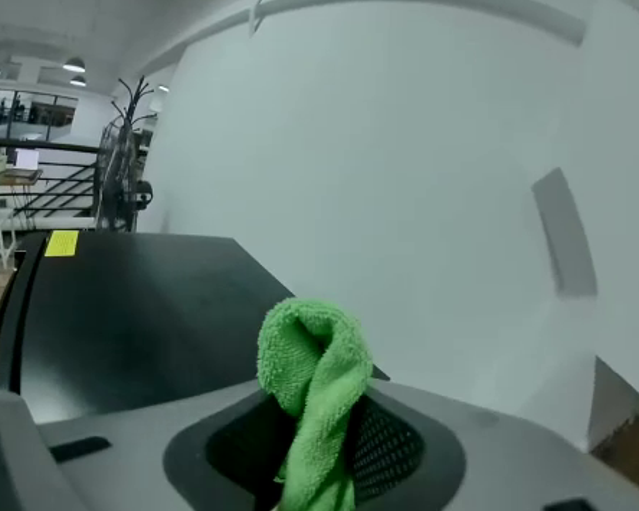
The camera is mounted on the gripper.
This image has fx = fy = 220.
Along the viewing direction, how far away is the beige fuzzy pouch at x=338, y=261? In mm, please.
not in view
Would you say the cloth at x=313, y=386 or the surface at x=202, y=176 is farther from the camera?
the surface at x=202, y=176
